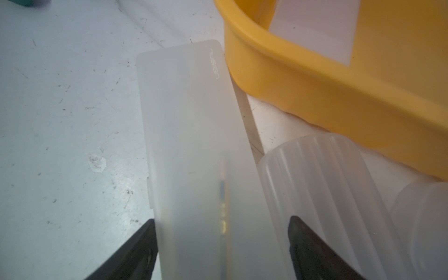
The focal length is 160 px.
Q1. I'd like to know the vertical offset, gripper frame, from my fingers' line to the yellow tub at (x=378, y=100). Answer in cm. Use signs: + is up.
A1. 7

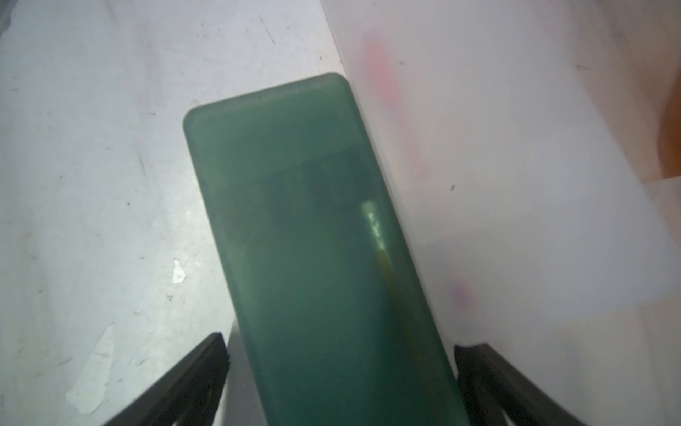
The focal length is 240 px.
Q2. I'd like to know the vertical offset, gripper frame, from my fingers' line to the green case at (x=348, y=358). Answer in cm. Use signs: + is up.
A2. -1

